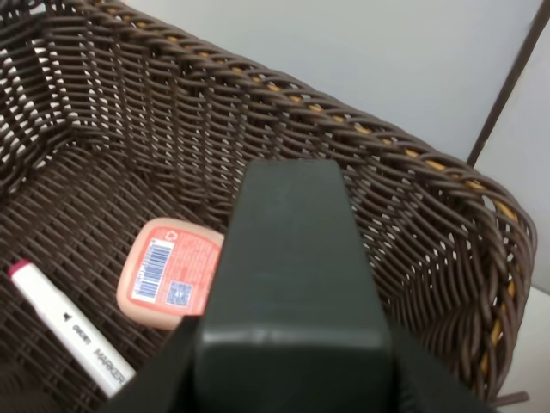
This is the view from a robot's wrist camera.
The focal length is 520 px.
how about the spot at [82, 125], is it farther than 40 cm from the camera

no

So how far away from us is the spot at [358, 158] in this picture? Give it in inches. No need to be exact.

9 in

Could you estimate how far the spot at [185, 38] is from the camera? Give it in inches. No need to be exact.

10 in

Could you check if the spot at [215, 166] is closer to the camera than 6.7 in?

no

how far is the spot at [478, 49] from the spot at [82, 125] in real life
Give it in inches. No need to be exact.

9 in

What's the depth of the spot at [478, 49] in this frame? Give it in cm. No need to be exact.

21 cm

